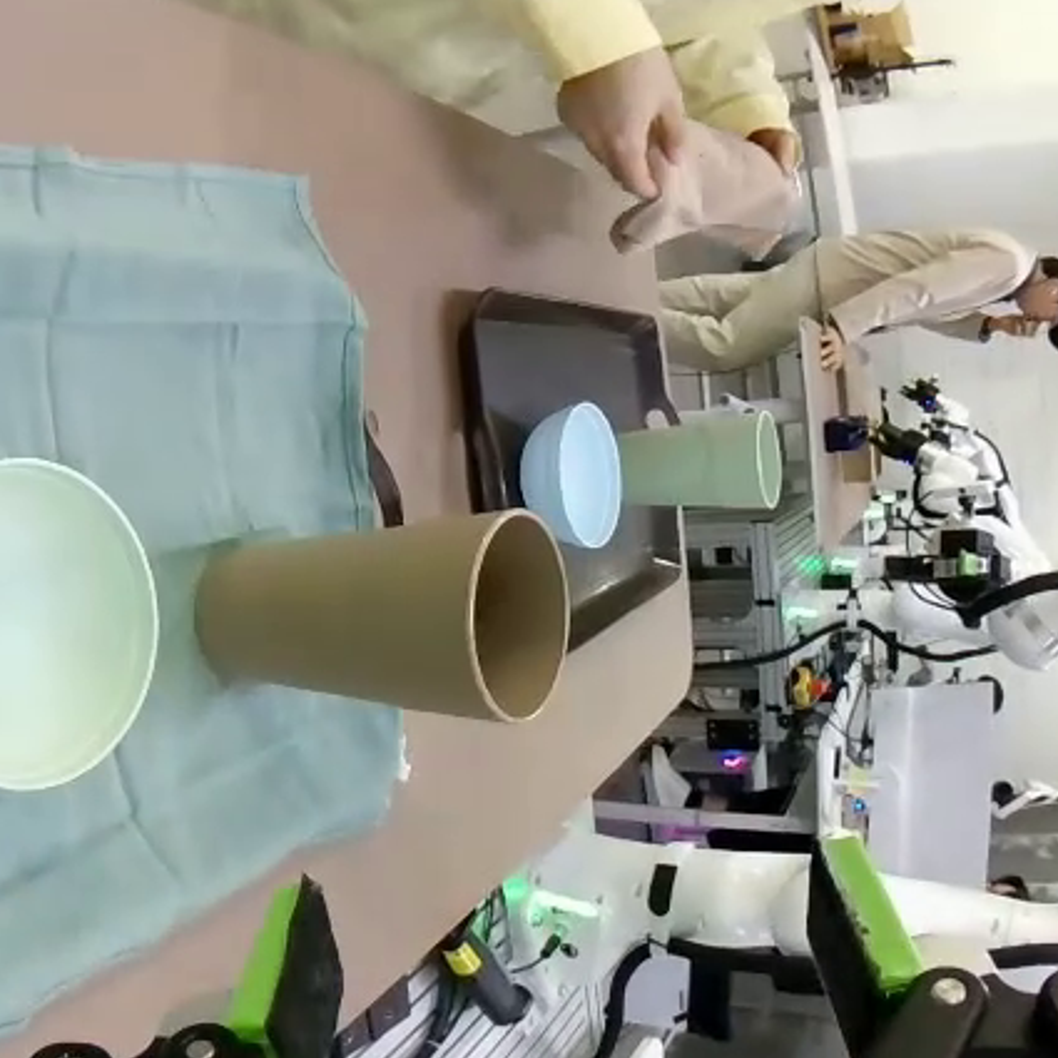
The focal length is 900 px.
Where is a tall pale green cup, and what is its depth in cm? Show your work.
Position in the image: (723, 456)
Opposite edges: (699, 419), (699, 506)
Apparent size = 506 - 419 = 87 px
Actual size ≈ 7.7 cm
Distance from the camera = focal length × actual size / apparent size = 900 × 7.7 / 87 = 79.7 cm
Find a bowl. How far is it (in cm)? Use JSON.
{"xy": [21, 628], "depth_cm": 31.1}
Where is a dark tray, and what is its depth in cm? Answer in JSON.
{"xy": [533, 354], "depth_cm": 74.6}
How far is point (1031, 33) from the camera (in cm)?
332.2
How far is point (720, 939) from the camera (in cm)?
87.5
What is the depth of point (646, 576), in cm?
93.7
